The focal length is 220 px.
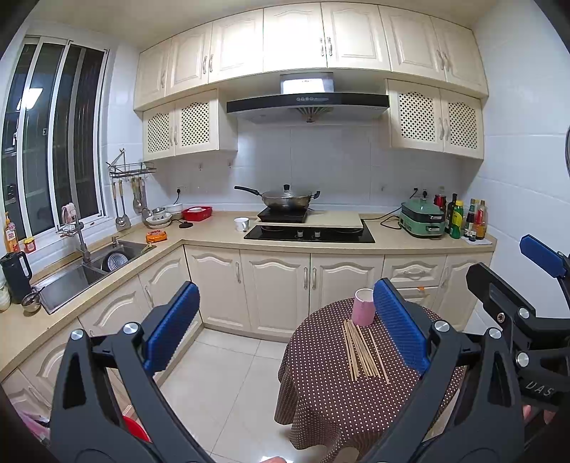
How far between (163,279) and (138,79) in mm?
1549

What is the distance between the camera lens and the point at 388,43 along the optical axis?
86.1cm

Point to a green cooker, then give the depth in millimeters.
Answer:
(421, 217), 1108 millimeters

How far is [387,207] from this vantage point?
1.534 metres

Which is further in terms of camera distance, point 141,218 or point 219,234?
point 141,218

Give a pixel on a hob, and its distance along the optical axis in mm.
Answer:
(284, 215), 1305 mm

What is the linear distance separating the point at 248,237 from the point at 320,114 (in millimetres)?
920

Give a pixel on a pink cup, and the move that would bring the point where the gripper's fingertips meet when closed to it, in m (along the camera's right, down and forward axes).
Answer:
[363, 307], offset (0.245, 0.241, 0.495)

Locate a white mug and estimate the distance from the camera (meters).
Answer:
(241, 224), 1.357 meters

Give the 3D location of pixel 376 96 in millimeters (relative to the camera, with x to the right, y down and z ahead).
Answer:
(460, -634, 935)

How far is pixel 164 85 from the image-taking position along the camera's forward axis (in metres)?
1.173

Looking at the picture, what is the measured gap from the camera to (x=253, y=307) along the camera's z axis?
1.322 metres

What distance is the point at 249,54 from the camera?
3.388 ft

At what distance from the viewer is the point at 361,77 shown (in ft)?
3.495

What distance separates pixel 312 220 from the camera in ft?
4.289

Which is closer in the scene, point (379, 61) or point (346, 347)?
point (346, 347)

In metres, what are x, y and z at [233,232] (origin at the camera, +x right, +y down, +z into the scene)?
(-0.339, 0.077, 1.378)

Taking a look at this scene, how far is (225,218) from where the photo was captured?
1690 millimetres

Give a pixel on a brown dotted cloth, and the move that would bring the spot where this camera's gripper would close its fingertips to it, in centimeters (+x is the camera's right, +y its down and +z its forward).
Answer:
(338,402), offset (12.4, 39.7, 24.3)

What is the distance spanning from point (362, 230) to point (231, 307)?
39.42 inches

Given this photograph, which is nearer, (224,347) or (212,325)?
(224,347)

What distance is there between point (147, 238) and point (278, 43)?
1.426m

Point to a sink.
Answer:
(89, 270)
